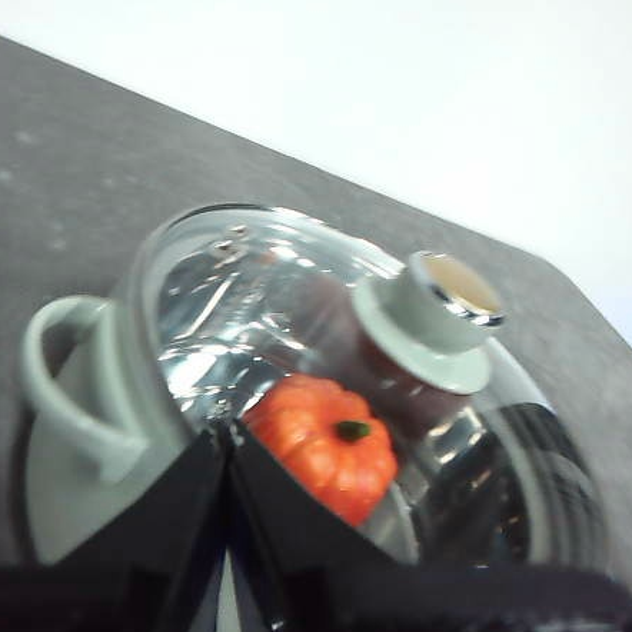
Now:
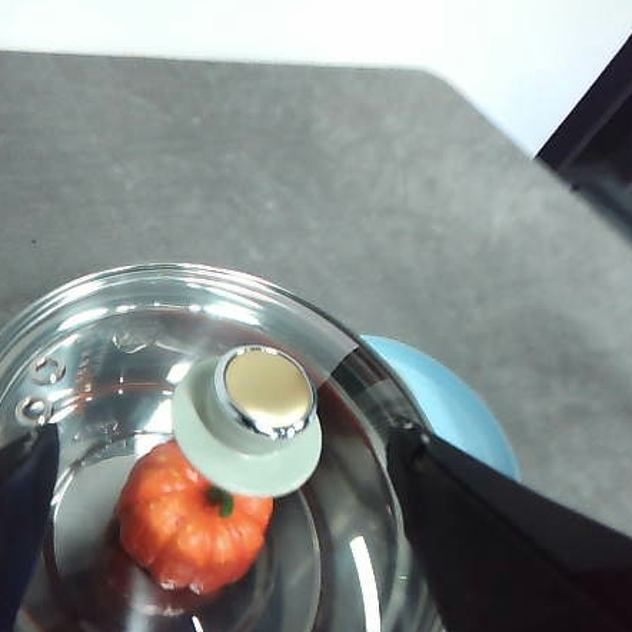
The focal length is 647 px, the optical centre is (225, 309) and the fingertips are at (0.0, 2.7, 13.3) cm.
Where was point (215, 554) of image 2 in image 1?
[335, 479]
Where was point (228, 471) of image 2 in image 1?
[403, 351]
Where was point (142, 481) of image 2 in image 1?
[276, 395]
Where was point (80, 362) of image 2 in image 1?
[242, 292]
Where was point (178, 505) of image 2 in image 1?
[310, 419]
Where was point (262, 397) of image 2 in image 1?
[457, 286]
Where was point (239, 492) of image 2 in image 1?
[408, 374]
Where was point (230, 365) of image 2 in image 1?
[427, 258]
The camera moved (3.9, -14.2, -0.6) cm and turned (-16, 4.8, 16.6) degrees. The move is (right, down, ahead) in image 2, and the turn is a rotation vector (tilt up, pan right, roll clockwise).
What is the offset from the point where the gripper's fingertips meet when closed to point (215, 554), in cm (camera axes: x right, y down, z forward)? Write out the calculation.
Match in image 1: (335, 479)
Lens distortion: small
With the camera's turn undone = (335, 479) rotated by (16, -4.8, -16.6) degrees = (295, 267)
Shift in y = 267 - 554 = -287 px
Pixels from centre = 267 - 309 = -42 px
Depth = (focal length * move down - pixels from centre * move ahead) / shift = (647 * (-14.2) - (-42) * (-0.6)) / (-287) = (-9187.4 - 25.2) / (-287) = -9212.6 / (-287) = 32.1 cm
Right of the camera = (x - centre x) * depth / focal length = (215 - 225) * 32.1 / 647 = -0.5 cm
Down from the camera = (y - centre y) * depth / focal length = (554 - 309) * 32.1 / 647 = 12.2 cm
Offset = (right, down, depth) - fingertips = (-0.5, 12.2, 32.1) - (0.0, 2.7, 13.3) = (-0.5, 9.5, 18.8) cm
Would closing now pinch that exact spot? no
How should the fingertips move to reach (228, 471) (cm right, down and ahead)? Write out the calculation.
Match in image 1: (403, 351)
Lens distortion: small
With the camera's turn undone = (403, 351) rotated by (16, -4.8, -16.6) degrees = (329, 125)
Shift in y = 125 - 471 = -346 px
Pixels from centre = 125 - 309 = -184 px
Depth = (focal length * move down - pixels from centre * move ahead) / shift = (647 * (-14.2) - (-184) * (-0.6)) / (-346) = (-9187.4 - 110.4) / (-346) = -9297.8 / (-346) = 26.9 cm
Right of the camera = (x - centre x) * depth / focal length = (228 - 225) * 26.9 / 647 = 0.1 cm
Down from the camera = (y - centre y) * depth / focal length = (471 - 309) * 26.9 / 647 = 6.7 cm
Offset = (right, down, depth) - fingertips = (0.1, 6.7, 26.9) - (0.0, 2.7, 13.3) = (0.1, 4.0, 13.6) cm
Would closing now pinch that exact spot? no
